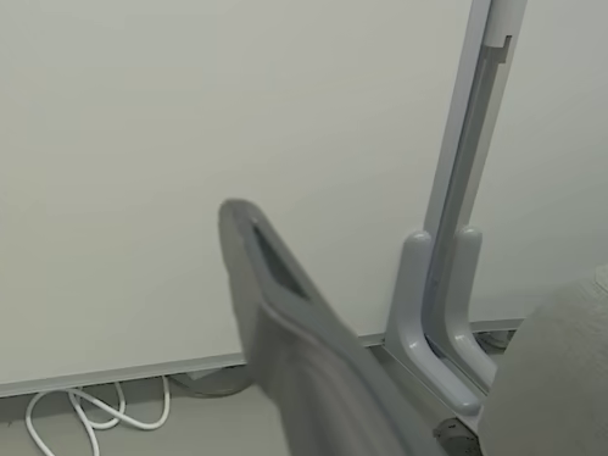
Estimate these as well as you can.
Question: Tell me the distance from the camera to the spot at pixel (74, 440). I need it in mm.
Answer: About 743 millimeters.

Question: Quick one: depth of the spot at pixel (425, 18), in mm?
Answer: About 742 millimeters.

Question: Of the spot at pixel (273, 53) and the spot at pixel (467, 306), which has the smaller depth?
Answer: The spot at pixel (273, 53).

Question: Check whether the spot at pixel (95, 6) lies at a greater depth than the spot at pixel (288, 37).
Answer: Nope.

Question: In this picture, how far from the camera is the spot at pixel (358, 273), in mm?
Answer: About 874 millimeters.

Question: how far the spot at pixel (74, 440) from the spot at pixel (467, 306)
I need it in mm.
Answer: About 586 millimeters.

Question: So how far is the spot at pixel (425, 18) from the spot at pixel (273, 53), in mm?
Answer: About 191 millimeters.

